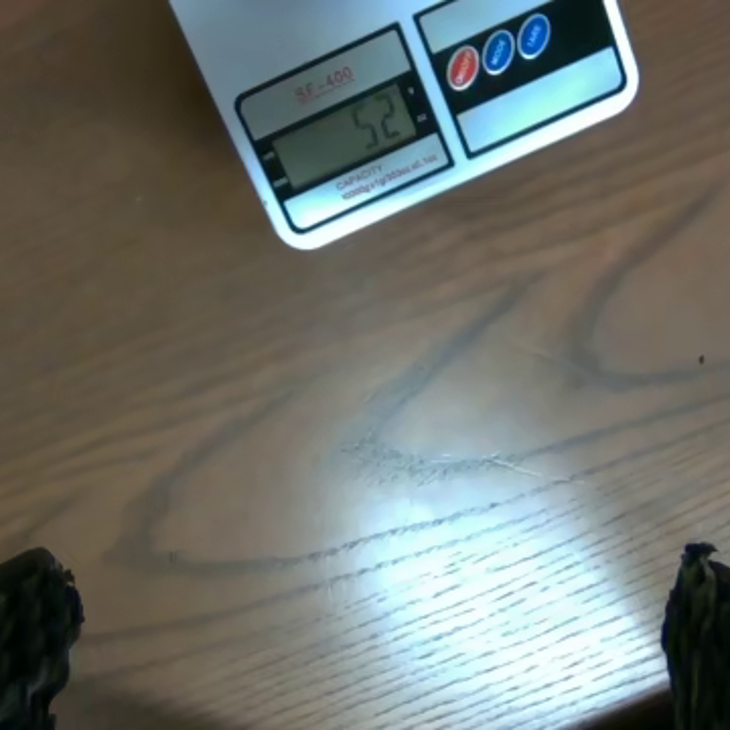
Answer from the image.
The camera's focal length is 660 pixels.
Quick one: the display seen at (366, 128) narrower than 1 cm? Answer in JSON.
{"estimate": false}
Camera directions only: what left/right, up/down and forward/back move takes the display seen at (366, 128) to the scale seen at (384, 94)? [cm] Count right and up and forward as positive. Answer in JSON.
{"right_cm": 0.7, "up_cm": 1.2, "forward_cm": -0.2}
